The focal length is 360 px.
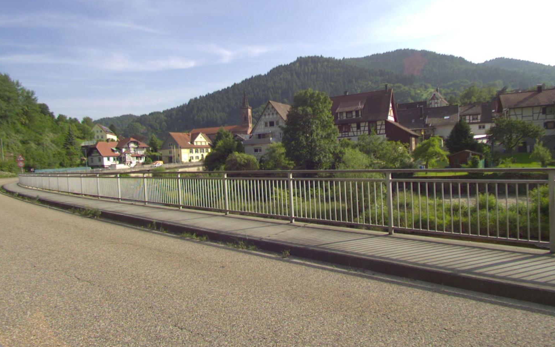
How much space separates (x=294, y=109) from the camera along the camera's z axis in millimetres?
49052

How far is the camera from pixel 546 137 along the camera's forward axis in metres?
60.3

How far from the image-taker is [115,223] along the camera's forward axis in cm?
1072

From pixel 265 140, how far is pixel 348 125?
53.5 ft

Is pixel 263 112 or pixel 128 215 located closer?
pixel 128 215

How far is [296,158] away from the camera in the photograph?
48380 millimetres

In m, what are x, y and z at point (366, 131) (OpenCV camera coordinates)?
(16.50, -7.66, 66.08)

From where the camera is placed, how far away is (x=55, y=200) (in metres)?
18.2

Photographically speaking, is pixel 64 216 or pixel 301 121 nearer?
pixel 64 216

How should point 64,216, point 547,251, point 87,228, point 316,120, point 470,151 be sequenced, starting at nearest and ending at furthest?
point 87,228 < point 64,216 < point 547,251 < point 316,120 < point 470,151

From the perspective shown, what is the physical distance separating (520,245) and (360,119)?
42.7 meters

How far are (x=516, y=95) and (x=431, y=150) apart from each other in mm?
34786

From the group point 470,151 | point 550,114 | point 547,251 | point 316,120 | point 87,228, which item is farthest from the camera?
point 550,114

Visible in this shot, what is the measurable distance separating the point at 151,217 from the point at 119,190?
501cm

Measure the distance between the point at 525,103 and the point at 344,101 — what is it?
30.9m

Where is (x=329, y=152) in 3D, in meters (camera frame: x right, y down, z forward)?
(7.12, -2.75, 48.65)

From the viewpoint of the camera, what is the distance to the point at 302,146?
46765mm

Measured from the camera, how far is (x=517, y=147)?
54.5 metres

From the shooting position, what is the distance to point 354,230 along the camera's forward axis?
103 feet

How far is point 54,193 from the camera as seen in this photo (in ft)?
72.9

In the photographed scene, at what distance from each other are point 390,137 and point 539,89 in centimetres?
2716

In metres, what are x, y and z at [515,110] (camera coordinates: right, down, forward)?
(41.13, -10.65, 62.07)

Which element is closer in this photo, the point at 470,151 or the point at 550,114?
the point at 470,151
